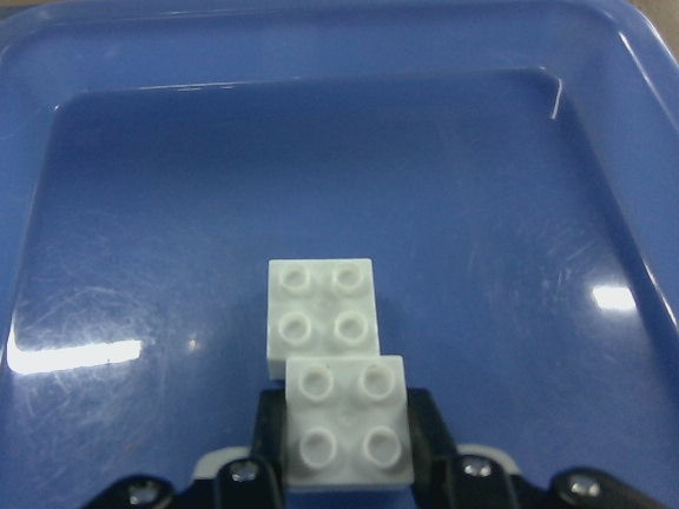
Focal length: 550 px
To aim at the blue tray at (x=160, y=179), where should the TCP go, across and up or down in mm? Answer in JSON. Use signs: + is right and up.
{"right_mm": -67, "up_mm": 70}

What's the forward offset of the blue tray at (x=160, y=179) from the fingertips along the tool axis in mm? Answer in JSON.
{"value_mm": 59}

